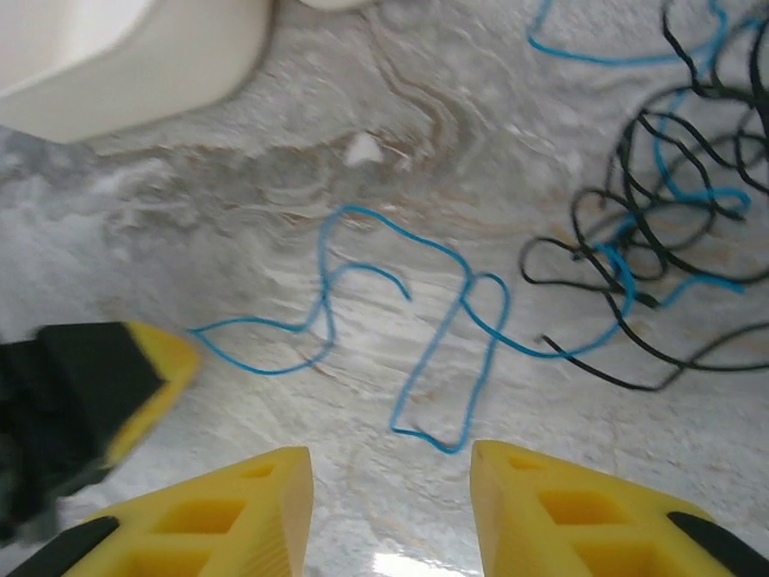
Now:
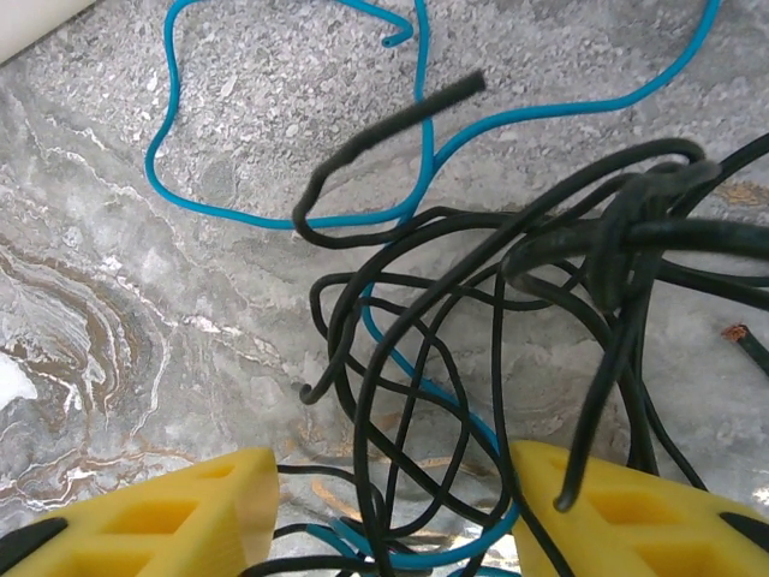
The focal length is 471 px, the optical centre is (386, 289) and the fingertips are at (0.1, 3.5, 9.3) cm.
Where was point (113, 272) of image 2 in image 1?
[462, 95]
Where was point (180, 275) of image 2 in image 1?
[506, 101]
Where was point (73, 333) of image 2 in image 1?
[421, 127]
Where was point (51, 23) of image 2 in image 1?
out of view
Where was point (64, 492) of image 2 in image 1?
[375, 217]
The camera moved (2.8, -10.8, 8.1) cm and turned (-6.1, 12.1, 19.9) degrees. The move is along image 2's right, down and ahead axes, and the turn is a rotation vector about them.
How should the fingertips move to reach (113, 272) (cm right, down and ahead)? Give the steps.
In image 1: (462, 95)
Lens distortion: small
Without the rotation = (462, 95) rotated by (6.1, -12.1, -19.9) degrees = (282, 36)
Parallax in y = 36 - 272 = -236 px
Pixels from centre = 36 - 289 = -253 px
Depth = (focal length * move down - pixels from centre * move ahead) / parallax = (471 * (-10.8) - (-253) * 8.1) / (-236) = (-5086.8 - (-2049.3)) / (-236) = -3037.5 / (-236) = 12.9 cm
Right of the camera = (x - centre x) * depth / focal length = (113 - 386) * 12.9 / 471 = -7.5 cm
Down from the camera = (y - centre y) * depth / focal length = (272 - 289) * 12.9 / 471 = -0.5 cm
From the fingertips = (right, down, depth) - fingertips = (-7.5, -0.5, 12.9) - (0.1, 3.5, 9.3) = (-7.6, -4.0, 3.6) cm
Between the fingers? no
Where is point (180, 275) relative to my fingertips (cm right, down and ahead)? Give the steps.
In image 1: (506, 101)
Lens distortion: small
Without the rotation = (506, 101) rotated by (6.1, -12.1, -19.9) degrees = (328, 31)
Parallax in y = 31 - 275 = -244 px
Pixels from centre = 31 - 289 = -258 px
Depth = (focal length * move down - pixels from centre * move ahead) / parallax = (471 * (-10.8) - (-258) * 8.1) / (-244) = (-5086.8 - (-2089.8)) / (-244) = -2997 / (-244) = 12.3 cm
Right of the camera = (x - centre x) * depth / focal length = (180 - 386) * 12.3 / 471 = -5.4 cm
Down from the camera = (y - centre y) * depth / focal length = (275 - 289) * 12.3 / 471 = -0.4 cm
From the fingertips = (right, down, depth) - fingertips = (-5.4, -0.4, 12.3) - (0.1, 3.5, 9.3) = (-5.5, -3.9, 3.0) cm
Between the fingers? no
